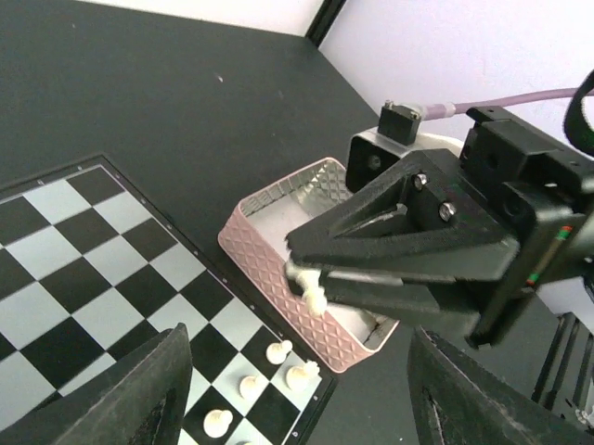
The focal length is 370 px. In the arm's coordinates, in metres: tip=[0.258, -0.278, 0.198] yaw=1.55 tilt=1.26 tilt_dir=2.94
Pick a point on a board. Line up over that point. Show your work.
Board: pixel (99, 273)
Going straight down, the gripper lands: below the picture
Offset right in the picture ~ -0.070 m
Offset up in the picture ~ 0.106 m
Picture right, in the arm's axes = (cos(yaw), sin(yaw)) = (cos(1.55), sin(1.55)) = (0.021, 1.000)
Picture up, in the arm's axes = (-sin(yaw), cos(yaw)) = (-1.000, 0.021)
Move = offset right * picture right + offset up * picture up = -0.070 * (0.021, 1.000) + 0.106 * (-1.000, 0.021) = (-0.107, -0.068) m
Goal = tip + move = (0.258, -0.278) + (-0.107, -0.068) = (0.151, -0.346) m
Distance to move = sqrt((-0.107)**2 + (-0.068)**2) = 0.127 m
Lined up already (within 0.02 m)? 0.127 >= 0.02, so no
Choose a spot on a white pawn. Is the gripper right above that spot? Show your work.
White pawn: pixel (277, 352)
Going straight down, the gripper lands: below the picture
Offset right in the picture ~ 0.065 m
Offset up in the picture ~ 0.077 m
Picture right, in the arm's axes = (cos(yaw), sin(yaw)) = (cos(1.55), sin(1.55)) = (0.021, 1.000)
Picture up, in the arm's axes = (-sin(yaw), cos(yaw)) = (-1.000, 0.021)
Move = offset right * picture right + offset up * picture up = 0.065 * (0.021, 1.000) + 0.077 * (-1.000, 0.021) = (-0.076, 0.067) m
Goal = tip + move = (0.258, -0.278) + (-0.076, 0.067) = (0.182, -0.211) m
Distance to move = sqrt((-0.076)**2 + 0.067**2) = 0.101 m
Lined up (within 0.02 m)? 0.101 >= 0.02, so no
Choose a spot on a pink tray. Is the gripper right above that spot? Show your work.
Pink tray: pixel (345, 336)
Going straight down, the gripper lands: below the picture
Offset right in the picture ~ 0.116 m
Offset up in the picture ~ 0.094 m
Picture right, in the arm's axes = (cos(yaw), sin(yaw)) = (cos(1.55), sin(1.55)) = (0.021, 1.000)
Picture up, in the arm's axes = (-sin(yaw), cos(yaw)) = (-1.000, 0.021)
Move = offset right * picture right + offset up * picture up = 0.116 * (0.021, 1.000) + 0.094 * (-1.000, 0.021) = (-0.092, 0.118) m
Goal = tip + move = (0.258, -0.278) + (-0.092, 0.118) = (0.166, -0.160) m
Distance to move = sqrt((-0.092)**2 + 0.118**2) = 0.150 m
Lined up (within 0.02 m)? 0.150 >= 0.02, so no
